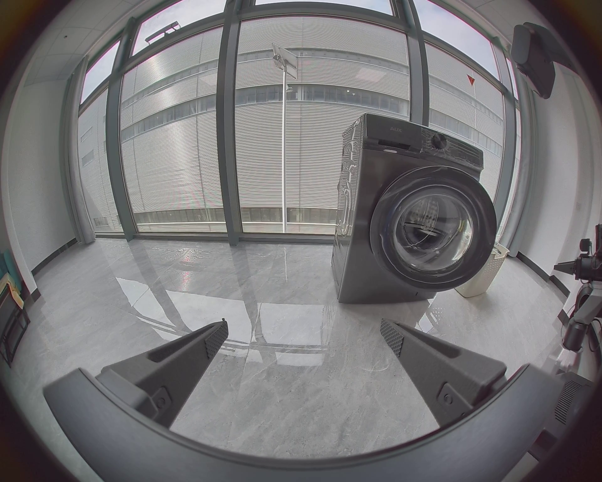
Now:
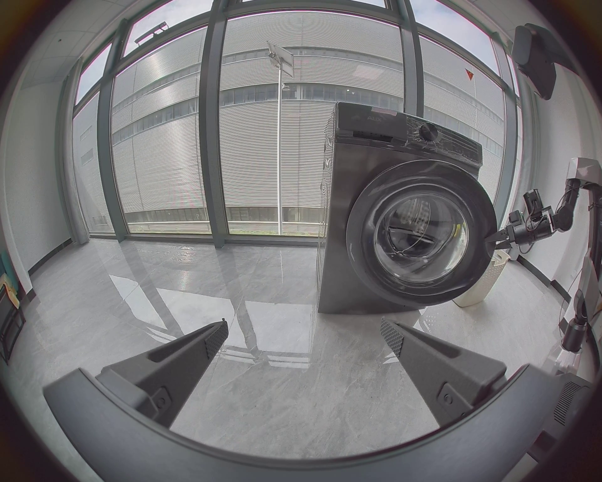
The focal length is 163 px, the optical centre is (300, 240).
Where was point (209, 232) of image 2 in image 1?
[223, 230]
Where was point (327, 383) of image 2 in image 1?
[354, 365]
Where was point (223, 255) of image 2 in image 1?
[239, 253]
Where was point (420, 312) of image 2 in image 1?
[429, 301]
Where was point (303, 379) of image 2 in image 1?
[333, 362]
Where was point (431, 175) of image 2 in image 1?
[442, 176]
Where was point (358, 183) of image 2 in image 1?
[381, 184]
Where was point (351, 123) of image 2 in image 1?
[376, 133]
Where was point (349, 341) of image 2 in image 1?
[369, 327]
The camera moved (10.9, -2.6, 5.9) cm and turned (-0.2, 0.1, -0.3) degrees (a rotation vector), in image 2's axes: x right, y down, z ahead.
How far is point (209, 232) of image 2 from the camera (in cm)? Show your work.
Same point in image 1: (223, 230)
Lens distortion: too large to triangulate
Estimated depth ~ 140.8 cm
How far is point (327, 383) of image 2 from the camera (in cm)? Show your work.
Same point in image 1: (354, 365)
Lens distortion: too large to triangulate
Estimated depth ~ 45.1 cm
